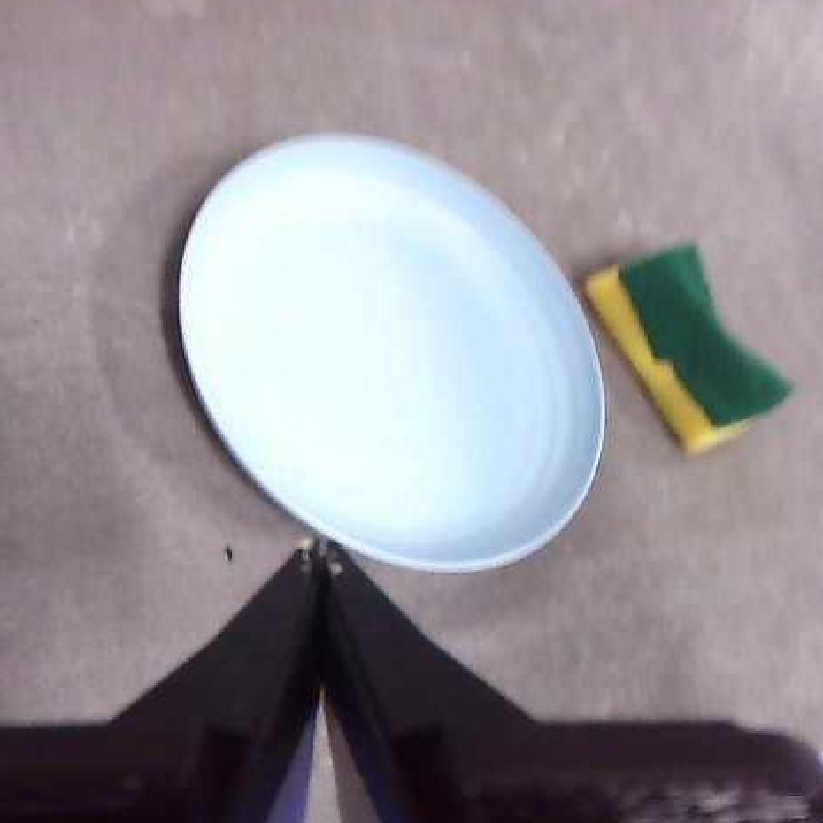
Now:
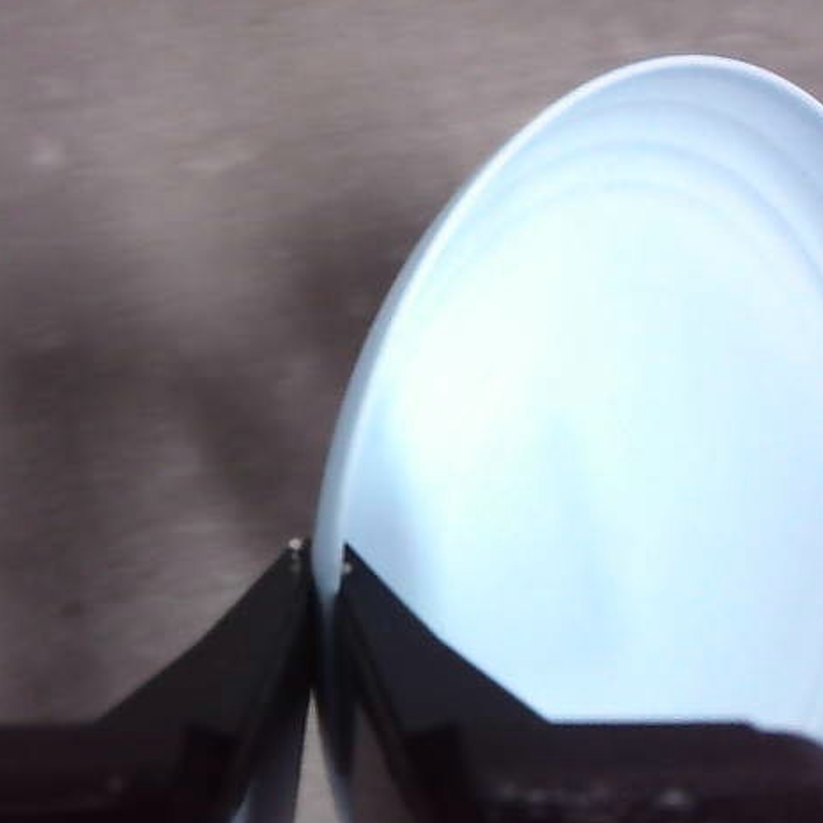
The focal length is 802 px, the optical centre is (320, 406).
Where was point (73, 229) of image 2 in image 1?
[10, 9]
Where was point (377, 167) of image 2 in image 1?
[307, 49]
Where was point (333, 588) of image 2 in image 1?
on the gripper
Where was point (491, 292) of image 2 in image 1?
out of view
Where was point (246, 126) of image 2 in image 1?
out of view
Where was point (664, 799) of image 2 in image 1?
on the gripper
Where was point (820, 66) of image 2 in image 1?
[669, 89]
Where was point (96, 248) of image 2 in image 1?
[31, 31]
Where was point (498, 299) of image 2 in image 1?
out of view
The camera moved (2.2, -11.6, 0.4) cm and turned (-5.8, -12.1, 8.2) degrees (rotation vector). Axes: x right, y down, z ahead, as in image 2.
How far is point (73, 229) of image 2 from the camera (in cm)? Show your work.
Match in image 1: (10, 9)
Lens distortion: small
With the camera's turn undone = (10, 9) rotated by (5.8, 12.1, -8.2) degrees = (124, -30)
Disparity in y = -30 − 229 = -259 px
Pixels from centre = -30 − 406 = -436 px
Depth = (focal length × move down − pixels from centre × move ahead) / disparity = (802 × (-11.6) − (-436) × 0.4) / (-259) = (-9303.2 − (-174.4)) / (-259) = -9128.8 / (-259) = 35.2 cm
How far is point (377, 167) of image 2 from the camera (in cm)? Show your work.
Match in image 1: (307, 49)
Lens distortion: small
With the camera's turn undone = (307, 49) rotated by (5.8, 12.1, -8.2) degrees = (421, -65)
Disparity in y = -65 − 167 = -232 px
Pixels from centre = -65 − 406 = -471 px
Depth = (focal length × move down − pixels from centre × move ahead) / disparity = (802 × (-11.6) − (-471) × 0.4) / (-232) = (-9303.2 − (-188.4)) / (-232) = -9114.8 / (-232) = 39.3 cm
